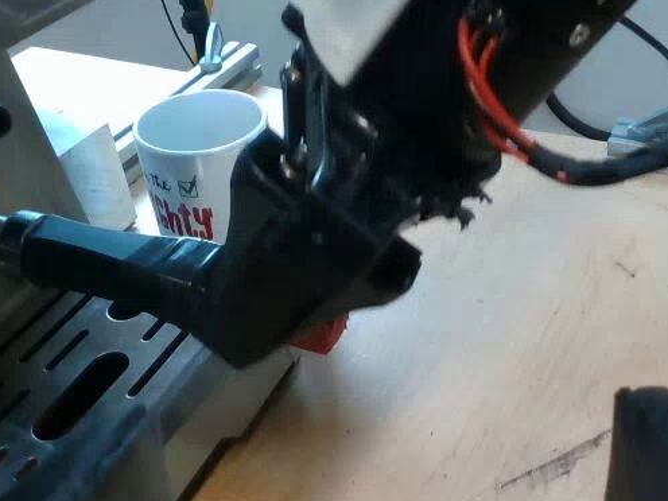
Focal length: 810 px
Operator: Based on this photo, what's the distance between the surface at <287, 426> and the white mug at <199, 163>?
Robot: 15.8cm
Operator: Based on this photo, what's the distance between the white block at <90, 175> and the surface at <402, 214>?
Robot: 36.8cm
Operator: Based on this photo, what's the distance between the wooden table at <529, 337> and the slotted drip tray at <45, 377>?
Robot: 25.7cm
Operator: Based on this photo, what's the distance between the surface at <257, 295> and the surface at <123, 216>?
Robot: 34.7cm
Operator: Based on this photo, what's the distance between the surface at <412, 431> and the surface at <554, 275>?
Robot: 15.3cm
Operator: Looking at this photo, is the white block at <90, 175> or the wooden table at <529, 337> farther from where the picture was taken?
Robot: The white block
